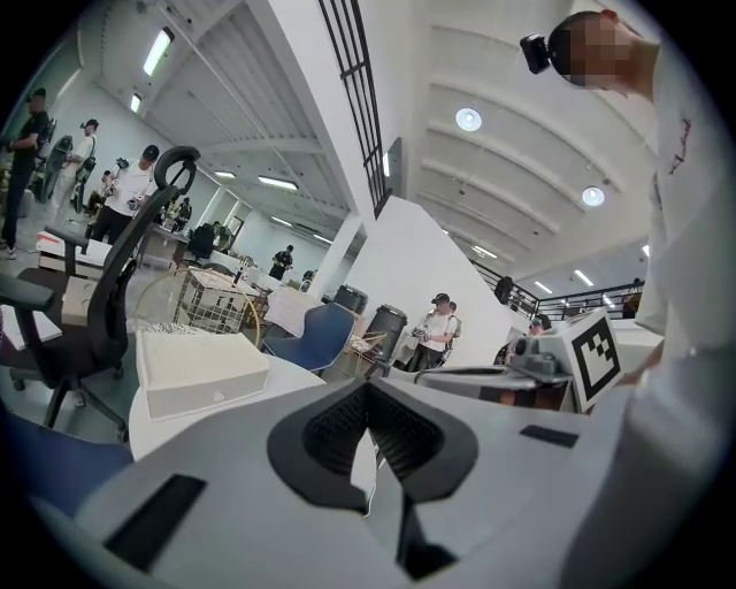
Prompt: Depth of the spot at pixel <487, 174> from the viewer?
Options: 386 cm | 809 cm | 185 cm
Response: 386 cm

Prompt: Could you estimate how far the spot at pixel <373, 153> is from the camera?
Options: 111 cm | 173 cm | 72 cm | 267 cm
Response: 267 cm

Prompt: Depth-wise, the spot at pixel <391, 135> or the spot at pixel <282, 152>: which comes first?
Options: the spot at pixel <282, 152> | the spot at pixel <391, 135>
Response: the spot at pixel <282, 152>

